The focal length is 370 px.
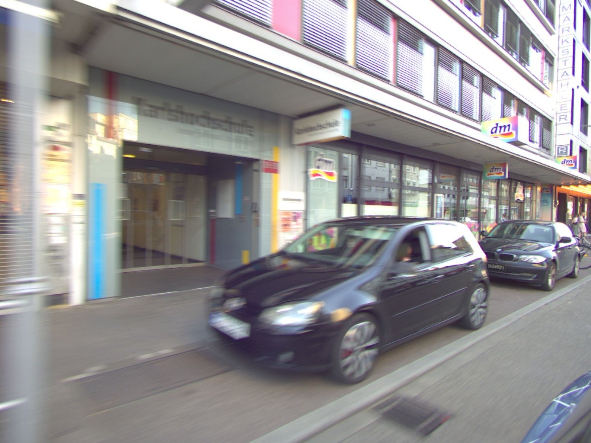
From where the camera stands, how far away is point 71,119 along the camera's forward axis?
16.7 ft

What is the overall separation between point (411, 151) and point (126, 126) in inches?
333

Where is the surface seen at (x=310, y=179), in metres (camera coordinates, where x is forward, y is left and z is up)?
(8.60, -0.34, 0.93)

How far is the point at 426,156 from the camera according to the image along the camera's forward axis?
41.0 ft

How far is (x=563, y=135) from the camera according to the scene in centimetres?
2349

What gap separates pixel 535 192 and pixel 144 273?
21417 mm

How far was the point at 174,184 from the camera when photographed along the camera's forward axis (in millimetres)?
10367

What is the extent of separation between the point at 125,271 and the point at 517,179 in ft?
59.7

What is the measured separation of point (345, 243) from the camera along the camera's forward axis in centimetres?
559

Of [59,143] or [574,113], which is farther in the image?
[574,113]

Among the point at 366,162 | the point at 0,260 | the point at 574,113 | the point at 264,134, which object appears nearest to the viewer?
the point at 0,260

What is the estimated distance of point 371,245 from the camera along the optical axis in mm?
5361

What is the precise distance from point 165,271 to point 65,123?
3.82 metres

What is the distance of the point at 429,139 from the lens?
1094 centimetres

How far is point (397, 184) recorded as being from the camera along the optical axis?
36.9ft

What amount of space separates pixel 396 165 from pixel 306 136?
247 inches

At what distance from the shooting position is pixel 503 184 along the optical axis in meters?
19.8

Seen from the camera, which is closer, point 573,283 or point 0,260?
point 0,260

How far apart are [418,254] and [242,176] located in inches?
169

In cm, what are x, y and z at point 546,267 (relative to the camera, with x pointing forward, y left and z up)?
(790, -508, -89)

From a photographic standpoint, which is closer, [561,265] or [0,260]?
[0,260]

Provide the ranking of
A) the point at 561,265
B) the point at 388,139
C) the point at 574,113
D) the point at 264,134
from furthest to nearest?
the point at 574,113, the point at 388,139, the point at 561,265, the point at 264,134

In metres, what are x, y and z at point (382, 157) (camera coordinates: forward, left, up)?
(10.66, -2.46, 1.74)
